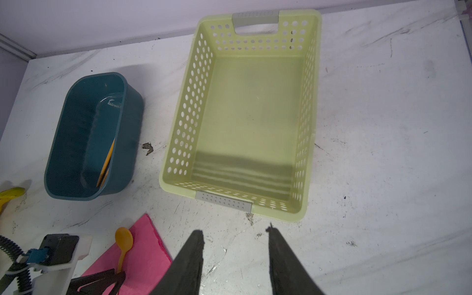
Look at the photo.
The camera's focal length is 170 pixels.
Input: For a narrow frame that holds only half the photo, right or left, which half should go in so the tub at pixel (133, 107) is excluded?
Output: Right
Input: Which half of the photo could you skip when looking for the tub at pixel (133, 107), right or left?
Output: Right
